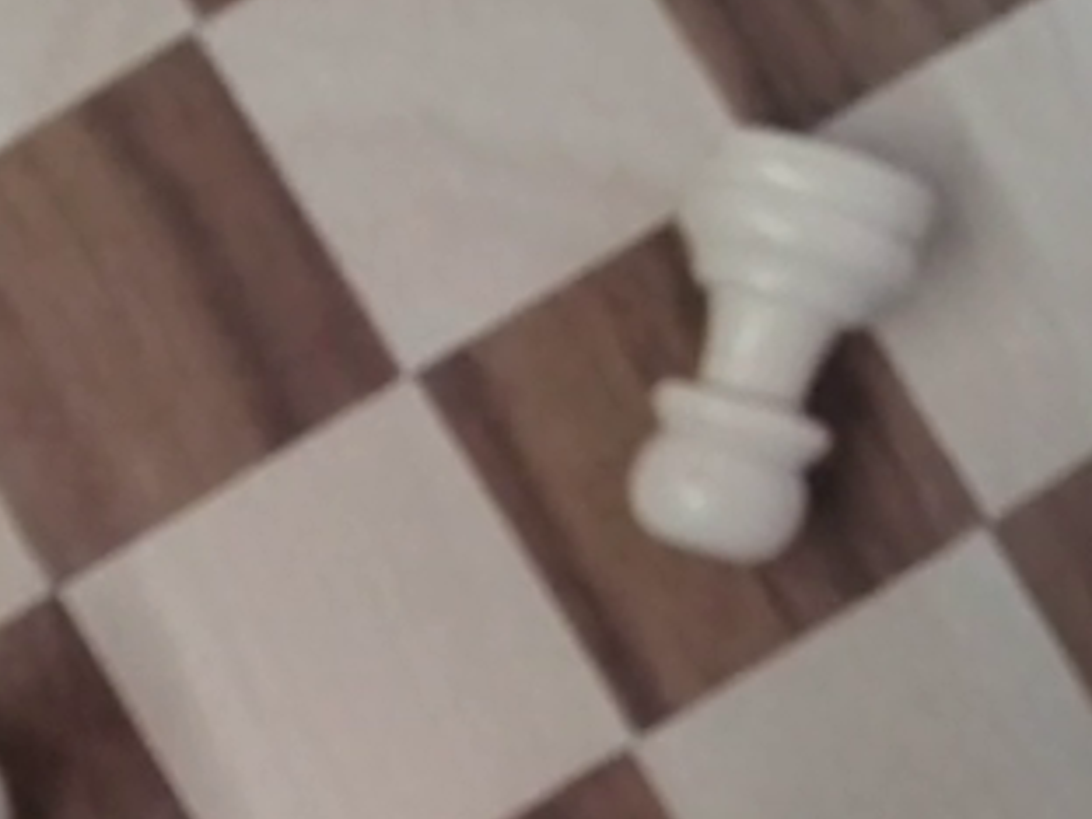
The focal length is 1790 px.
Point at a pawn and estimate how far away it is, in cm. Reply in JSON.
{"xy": [806, 229], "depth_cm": 11.1}
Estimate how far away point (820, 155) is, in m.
0.110
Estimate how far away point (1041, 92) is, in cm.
12.4
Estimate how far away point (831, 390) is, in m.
0.124
